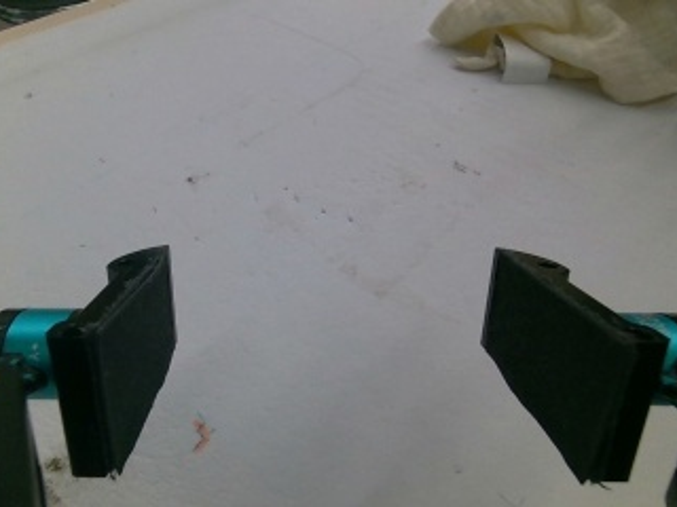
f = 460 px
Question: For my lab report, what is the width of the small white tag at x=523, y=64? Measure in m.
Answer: 0.030 metres

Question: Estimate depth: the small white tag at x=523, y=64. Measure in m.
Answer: 0.305 metres

